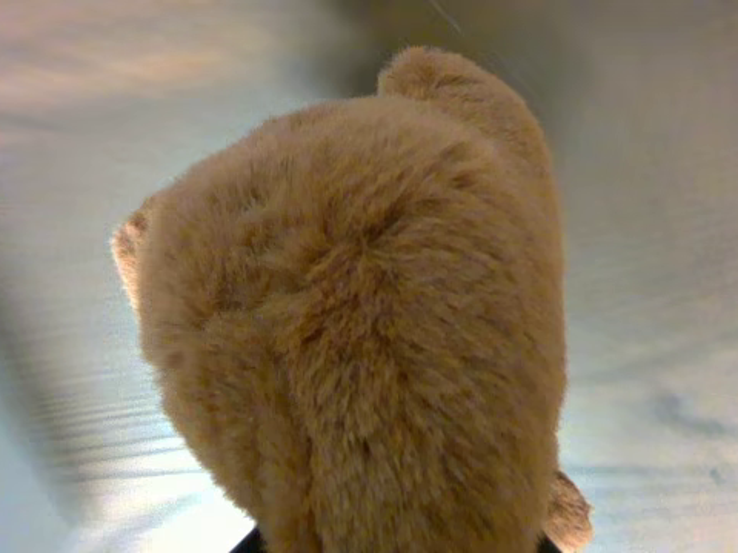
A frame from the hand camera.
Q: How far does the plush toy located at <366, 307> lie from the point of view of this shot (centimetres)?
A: approx. 6.6 centimetres
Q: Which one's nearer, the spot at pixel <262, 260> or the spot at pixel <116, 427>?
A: the spot at pixel <262, 260>
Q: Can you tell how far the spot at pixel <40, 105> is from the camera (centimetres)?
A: approx. 18.8 centimetres
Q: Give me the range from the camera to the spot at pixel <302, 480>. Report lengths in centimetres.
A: approx. 6.3 centimetres
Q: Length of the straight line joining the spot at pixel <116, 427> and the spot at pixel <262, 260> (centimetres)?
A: approx. 22.1 centimetres
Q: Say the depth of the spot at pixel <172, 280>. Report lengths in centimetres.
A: approx. 7.6 centimetres
